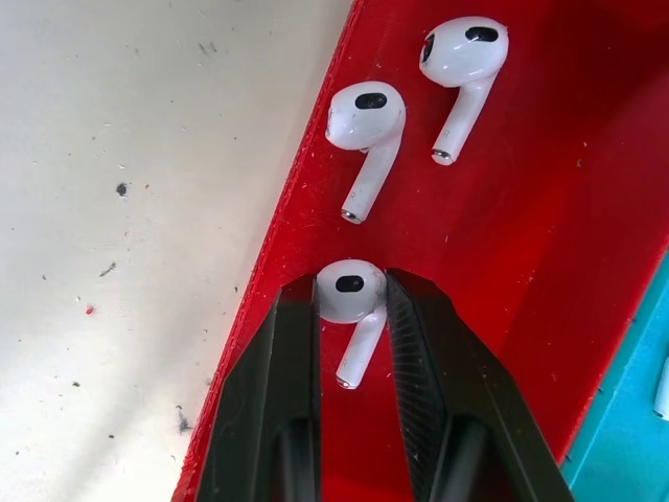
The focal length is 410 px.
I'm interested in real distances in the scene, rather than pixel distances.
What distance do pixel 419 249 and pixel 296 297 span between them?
5.1cm

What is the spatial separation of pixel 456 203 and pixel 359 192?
1.23 inches

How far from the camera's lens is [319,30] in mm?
111

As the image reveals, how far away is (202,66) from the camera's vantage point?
0.365ft

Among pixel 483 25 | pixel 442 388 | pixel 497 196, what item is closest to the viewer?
pixel 442 388

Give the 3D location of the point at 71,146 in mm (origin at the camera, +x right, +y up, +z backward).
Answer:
(-70, 28, -110)

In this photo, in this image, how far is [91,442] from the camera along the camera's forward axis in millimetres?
124

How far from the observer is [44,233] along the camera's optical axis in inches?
4.43

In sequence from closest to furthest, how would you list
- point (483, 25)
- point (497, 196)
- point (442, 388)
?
1. point (442, 388)
2. point (483, 25)
3. point (497, 196)

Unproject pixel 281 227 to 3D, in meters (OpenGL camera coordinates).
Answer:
(-0.013, 0.006, -0.113)

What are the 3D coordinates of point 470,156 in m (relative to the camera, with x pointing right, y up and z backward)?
(0.040, 0.026, -0.117)

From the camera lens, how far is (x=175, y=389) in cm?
12.5

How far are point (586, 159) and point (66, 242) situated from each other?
0.15 meters

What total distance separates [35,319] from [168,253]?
0.04m

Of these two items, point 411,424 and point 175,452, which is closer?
point 411,424

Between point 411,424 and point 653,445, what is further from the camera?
point 653,445

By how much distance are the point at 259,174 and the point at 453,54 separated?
59 millimetres

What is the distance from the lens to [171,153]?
0.11m

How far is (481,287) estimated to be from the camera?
0.406 feet

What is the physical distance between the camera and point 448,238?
120 mm

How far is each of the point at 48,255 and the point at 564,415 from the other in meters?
0.14

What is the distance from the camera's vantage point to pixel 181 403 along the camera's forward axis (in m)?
0.13

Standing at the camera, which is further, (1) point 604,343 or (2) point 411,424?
(1) point 604,343
